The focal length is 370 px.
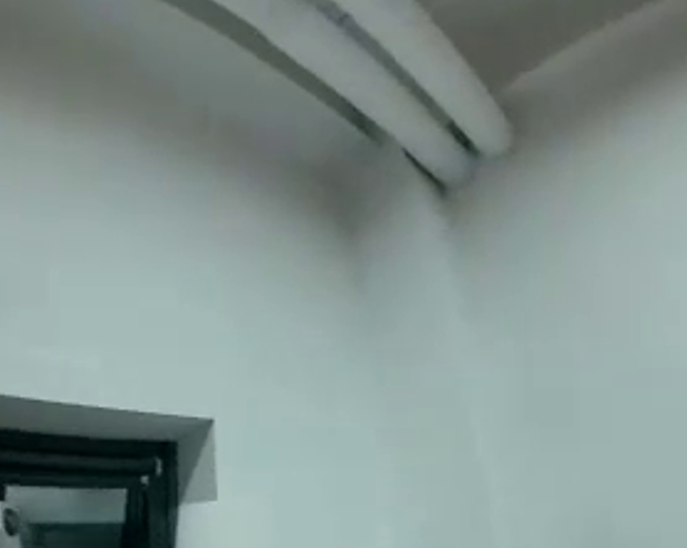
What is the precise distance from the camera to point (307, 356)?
3.840 feet

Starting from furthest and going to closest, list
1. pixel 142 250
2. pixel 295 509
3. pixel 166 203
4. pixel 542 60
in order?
pixel 542 60, pixel 166 203, pixel 142 250, pixel 295 509

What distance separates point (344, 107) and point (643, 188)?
1.247 m

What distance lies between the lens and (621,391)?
845mm

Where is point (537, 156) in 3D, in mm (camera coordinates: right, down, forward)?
(732, -495, 1362)

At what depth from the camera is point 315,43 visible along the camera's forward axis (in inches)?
45.22

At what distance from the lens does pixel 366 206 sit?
1684 millimetres

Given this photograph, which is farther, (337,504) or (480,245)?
(480,245)

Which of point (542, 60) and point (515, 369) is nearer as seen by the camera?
point (515, 369)

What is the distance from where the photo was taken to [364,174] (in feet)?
5.802

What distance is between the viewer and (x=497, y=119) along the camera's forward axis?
1386mm

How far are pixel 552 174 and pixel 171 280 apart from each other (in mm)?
1316

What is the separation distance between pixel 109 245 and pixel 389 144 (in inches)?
47.81

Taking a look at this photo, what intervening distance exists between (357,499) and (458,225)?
1.149 m

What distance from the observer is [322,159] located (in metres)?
1.789

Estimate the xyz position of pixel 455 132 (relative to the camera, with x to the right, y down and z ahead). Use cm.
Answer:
(46.5, -63.7, 160.0)

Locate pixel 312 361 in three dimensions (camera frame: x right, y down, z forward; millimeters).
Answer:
(-103, 273, 1171)

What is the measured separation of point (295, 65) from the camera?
1536 millimetres

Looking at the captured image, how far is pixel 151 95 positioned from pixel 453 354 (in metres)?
1.394

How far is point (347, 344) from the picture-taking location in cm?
132.4

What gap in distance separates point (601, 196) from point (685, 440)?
2.755 feet

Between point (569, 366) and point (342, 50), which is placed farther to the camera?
point (342, 50)

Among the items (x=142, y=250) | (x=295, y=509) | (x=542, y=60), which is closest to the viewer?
(x=295, y=509)
